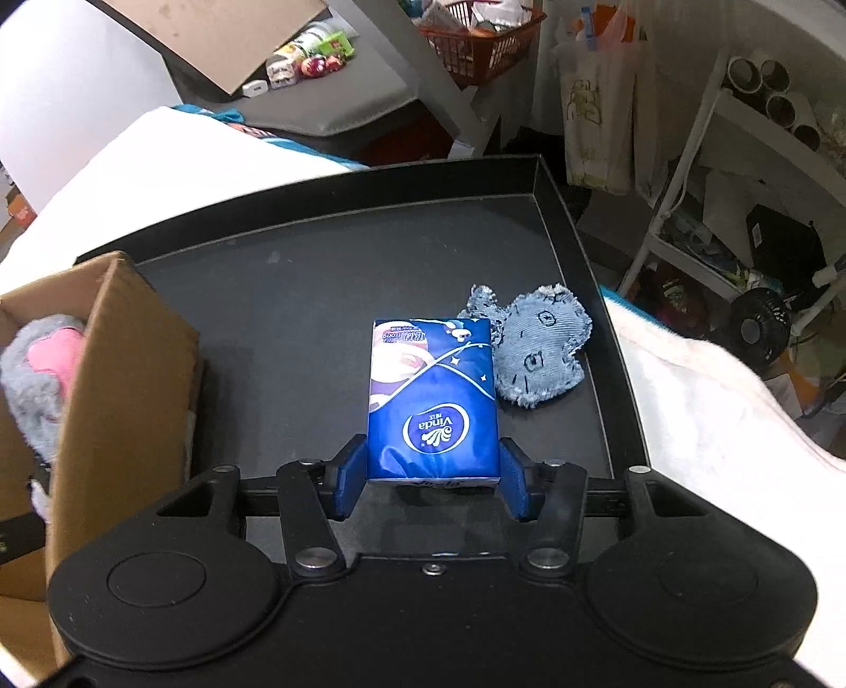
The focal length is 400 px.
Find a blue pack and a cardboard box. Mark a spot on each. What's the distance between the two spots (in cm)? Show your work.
Blue pack: pixel (433, 397), depth: about 13.4 cm
Cardboard box: pixel (121, 443), depth: about 12.5 cm
Difference in the image plane: about 13.4 cm
Depth difference = 13.4 - 12.5 = 0.9 cm
Straight-line distance = sqrt(difference in the image plane^2 + depth difference^2) = sqrt(13.4^2 + 0.9^2) = 13.4 cm
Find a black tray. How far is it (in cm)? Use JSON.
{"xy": [283, 278], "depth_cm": 24.1}
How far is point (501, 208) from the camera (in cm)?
25.6
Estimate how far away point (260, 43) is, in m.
0.495
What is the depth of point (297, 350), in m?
0.216
